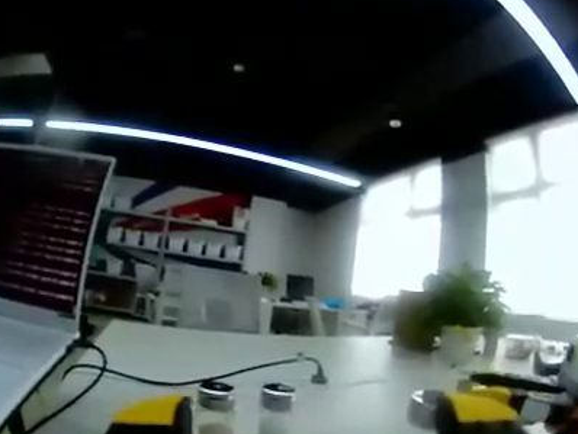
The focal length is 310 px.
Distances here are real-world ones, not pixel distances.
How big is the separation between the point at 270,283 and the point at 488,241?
235.6 centimetres

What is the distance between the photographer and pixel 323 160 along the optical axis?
14.358 ft

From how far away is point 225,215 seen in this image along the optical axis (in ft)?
17.491

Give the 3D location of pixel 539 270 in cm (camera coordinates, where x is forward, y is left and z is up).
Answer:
(186.5, -207.8, -36.1)

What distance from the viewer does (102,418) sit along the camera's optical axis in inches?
11.38

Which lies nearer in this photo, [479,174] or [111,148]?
[479,174]

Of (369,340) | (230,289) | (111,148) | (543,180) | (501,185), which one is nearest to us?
(369,340)

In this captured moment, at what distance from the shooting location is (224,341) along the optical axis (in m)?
0.937

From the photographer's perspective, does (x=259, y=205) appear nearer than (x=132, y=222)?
No

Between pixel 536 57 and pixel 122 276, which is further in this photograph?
pixel 122 276

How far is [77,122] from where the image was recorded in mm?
2936

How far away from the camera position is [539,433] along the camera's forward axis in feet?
0.905

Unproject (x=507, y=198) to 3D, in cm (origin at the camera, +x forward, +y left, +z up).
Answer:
(233.9, -204.6, 26.2)

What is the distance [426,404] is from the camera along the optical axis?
0.724 ft

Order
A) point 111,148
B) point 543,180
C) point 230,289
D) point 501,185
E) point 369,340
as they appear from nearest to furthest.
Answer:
point 369,340 < point 230,289 < point 543,180 < point 501,185 < point 111,148

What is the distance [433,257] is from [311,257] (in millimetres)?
2924

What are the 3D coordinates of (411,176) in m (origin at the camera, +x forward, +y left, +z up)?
(3.783, -1.606, 0.579)

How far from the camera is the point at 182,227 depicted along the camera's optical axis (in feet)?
16.164

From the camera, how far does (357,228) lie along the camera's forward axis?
4635 mm

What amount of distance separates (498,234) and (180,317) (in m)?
2.721

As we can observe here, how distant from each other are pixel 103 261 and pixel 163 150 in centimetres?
208.2

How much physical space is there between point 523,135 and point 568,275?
141.0cm

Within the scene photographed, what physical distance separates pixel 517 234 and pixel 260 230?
4.170m
